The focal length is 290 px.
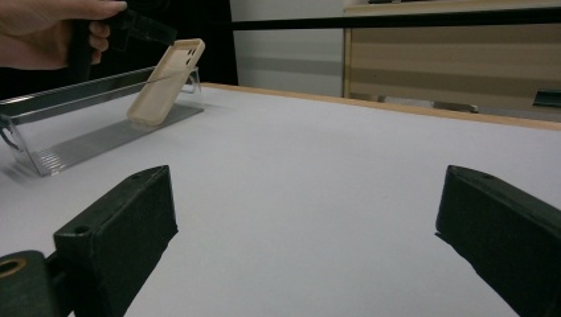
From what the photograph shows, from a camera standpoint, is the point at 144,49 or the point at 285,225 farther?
the point at 144,49

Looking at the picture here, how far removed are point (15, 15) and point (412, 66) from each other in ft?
4.615

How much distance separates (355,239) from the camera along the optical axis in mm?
211

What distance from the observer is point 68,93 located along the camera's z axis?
0.331 meters

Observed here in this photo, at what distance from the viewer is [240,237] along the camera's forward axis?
0.221 m

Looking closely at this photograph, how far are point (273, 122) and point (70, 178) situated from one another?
0.853ft

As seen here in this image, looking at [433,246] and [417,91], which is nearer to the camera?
[433,246]

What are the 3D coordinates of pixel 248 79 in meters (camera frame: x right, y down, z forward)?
(-0.209, -0.516, 1.891)

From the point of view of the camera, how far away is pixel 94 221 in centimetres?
6.0

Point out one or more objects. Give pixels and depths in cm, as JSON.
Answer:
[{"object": "case", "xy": [164, 82], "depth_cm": 42.6}, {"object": "tray", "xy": [80, 141], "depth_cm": 35.0}]

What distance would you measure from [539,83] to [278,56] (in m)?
1.207

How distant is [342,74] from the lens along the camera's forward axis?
1518 mm

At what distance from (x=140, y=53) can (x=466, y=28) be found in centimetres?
135.4

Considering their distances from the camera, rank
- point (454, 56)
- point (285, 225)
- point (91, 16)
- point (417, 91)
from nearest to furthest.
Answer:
point (285, 225) → point (91, 16) → point (454, 56) → point (417, 91)

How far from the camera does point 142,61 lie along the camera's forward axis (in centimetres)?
123.4

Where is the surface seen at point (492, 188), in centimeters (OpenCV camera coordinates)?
(5.7, 0.8, 7.7)

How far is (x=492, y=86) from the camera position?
120.3 centimetres

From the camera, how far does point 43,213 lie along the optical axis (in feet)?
0.859
